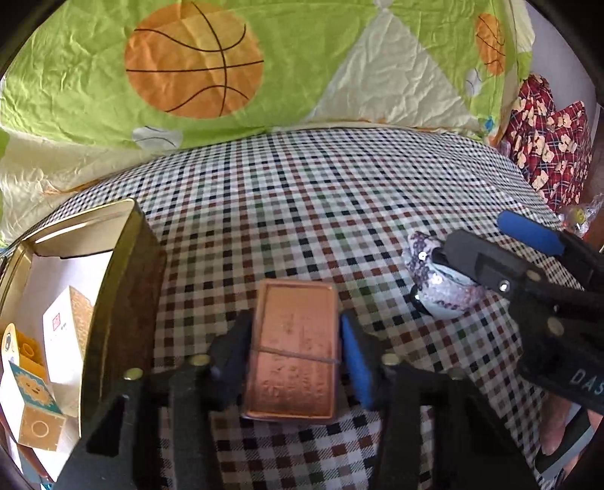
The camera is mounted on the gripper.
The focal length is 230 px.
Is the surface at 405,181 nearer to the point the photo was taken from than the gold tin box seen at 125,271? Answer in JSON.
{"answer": false}
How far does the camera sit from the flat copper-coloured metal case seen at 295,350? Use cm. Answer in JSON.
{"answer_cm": 9.9}
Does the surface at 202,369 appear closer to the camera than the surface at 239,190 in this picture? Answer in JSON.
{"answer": true}
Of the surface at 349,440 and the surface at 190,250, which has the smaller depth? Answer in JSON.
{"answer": "surface at 349,440"}
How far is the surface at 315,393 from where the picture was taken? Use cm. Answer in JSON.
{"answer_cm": 8.8}
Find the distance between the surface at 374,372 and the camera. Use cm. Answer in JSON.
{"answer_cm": 7.0}
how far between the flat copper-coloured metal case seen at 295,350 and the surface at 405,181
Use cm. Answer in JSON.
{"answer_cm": 21.2}
